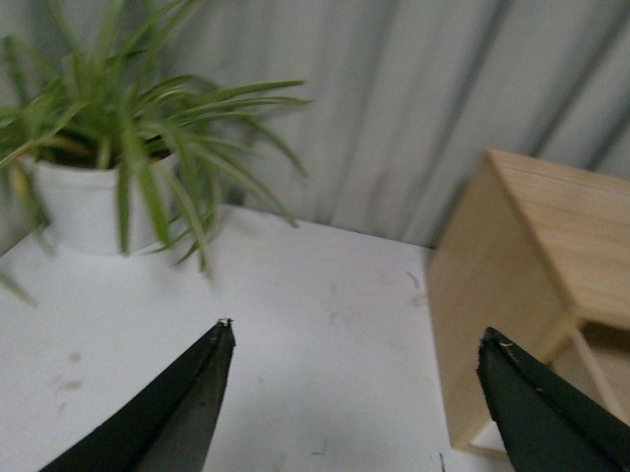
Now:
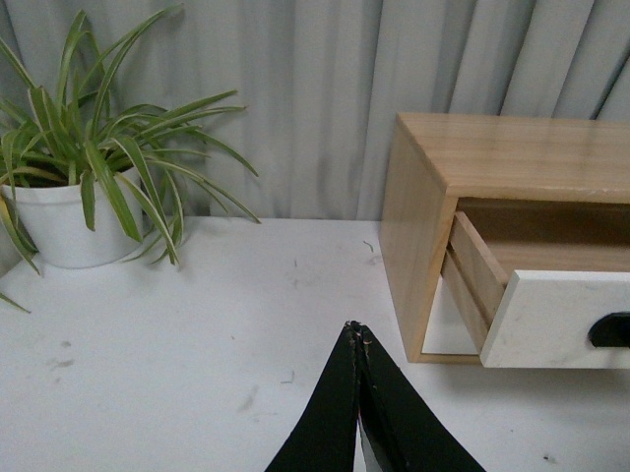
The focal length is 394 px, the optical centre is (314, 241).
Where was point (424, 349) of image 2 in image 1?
[476, 442]
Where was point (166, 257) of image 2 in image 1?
[194, 256]
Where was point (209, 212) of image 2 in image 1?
[242, 202]
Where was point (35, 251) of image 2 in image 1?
[49, 222]
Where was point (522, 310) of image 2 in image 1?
out of view
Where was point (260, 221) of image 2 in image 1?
[297, 225]
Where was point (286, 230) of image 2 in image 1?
[326, 242]
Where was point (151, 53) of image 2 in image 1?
[213, 17]
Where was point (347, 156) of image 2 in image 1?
[411, 176]
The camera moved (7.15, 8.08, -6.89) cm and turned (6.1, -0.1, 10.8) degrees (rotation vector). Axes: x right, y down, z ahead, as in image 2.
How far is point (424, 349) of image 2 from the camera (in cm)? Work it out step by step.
Same point in image 1: (476, 442)
Lens distortion: small
Corrected for the turn = (476, 442) rotated by (-6.1, 0.1, -10.8) degrees = (527, 461)
Disparity in y = 461 − 349 = 112 px
Pixels from centre = 461 − 241 = 220 px
Depth = (focal length × move down − pixels from centre × move ahead) ÷ disparity = (394 × 8.08 − 220 × (-6.89)) ÷ 112 = (3183.52 − (-1515.8)) ÷ 112 = 4699.32 ÷ 112 = 42.0 cm
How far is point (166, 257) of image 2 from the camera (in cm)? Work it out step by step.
Same point in image 1: (194, 256)
Lens distortion: small
Corrected for the turn = (194, 256) rotated by (-6.1, 0.1, -10.8) degrees = (202, 321)
Disparity in y = 321 − 257 = 64 px
Pixels from centre = 321 − 241 = 80 px
Depth = (focal length × move down − pixels from centre × move ahead) ÷ disparity = (394 × 8.08 − 80 × (-6.89)) ÷ 64 = (3183.52 − (-551.2)) ÷ 64 = 3734.72 ÷ 64 = 58.4 cm
